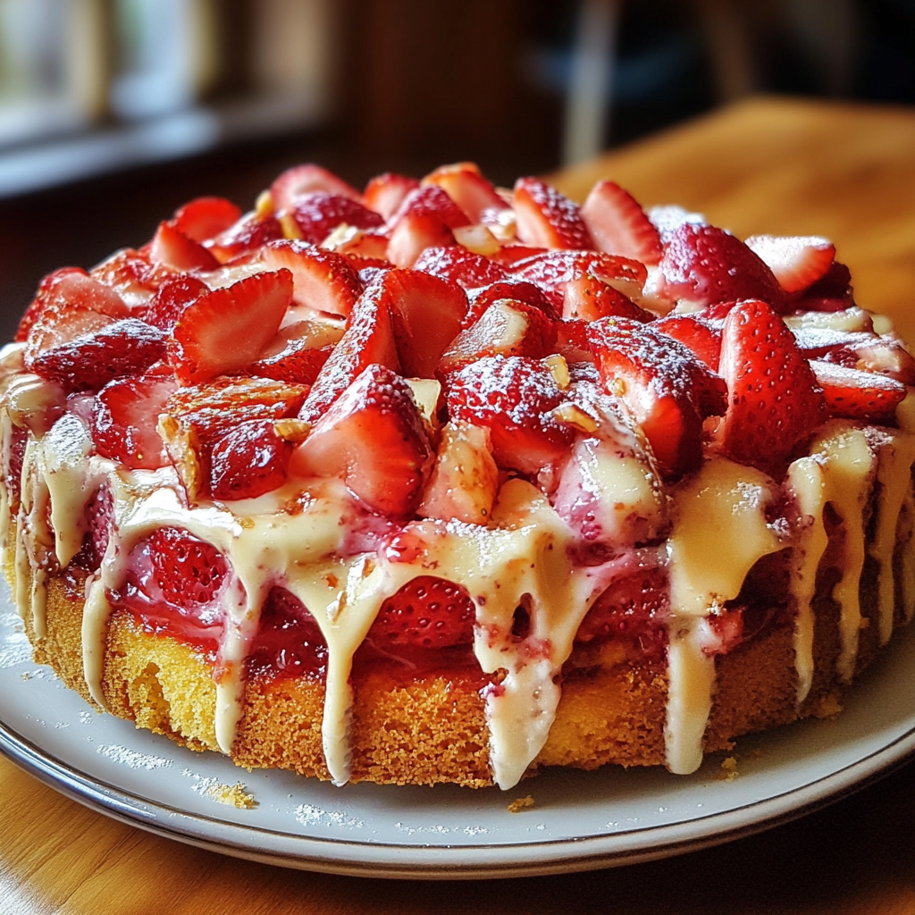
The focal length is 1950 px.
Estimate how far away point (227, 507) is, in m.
0.42
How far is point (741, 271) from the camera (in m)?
0.50
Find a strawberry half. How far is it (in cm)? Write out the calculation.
Location: (766, 390)
Opposite edges: (753, 300), (776, 475)
Apparent size = sqrt((776 - 753)^2 + (475 - 300)^2) = 177 px
Physical size ≈ 4.0 cm
Distance from the camera = focal length * physical size / apparent size = 1950 * 4.0 / 177 = 44.1 cm
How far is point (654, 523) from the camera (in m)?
0.41
